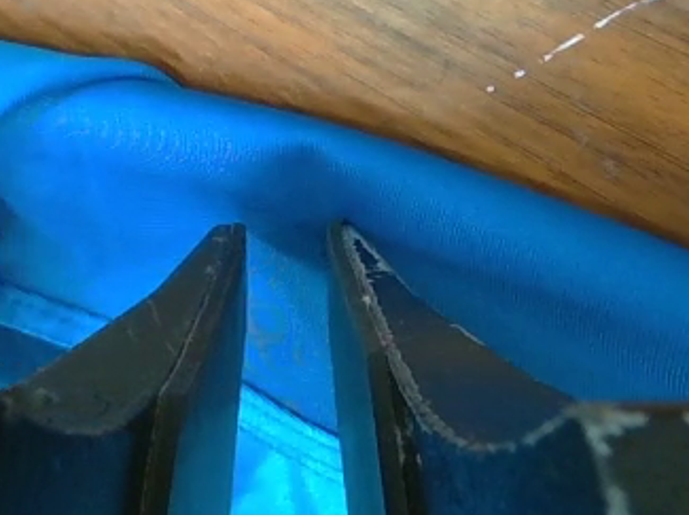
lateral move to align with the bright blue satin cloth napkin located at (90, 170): left 4.0 cm
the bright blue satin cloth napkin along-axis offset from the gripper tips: 2.3 cm
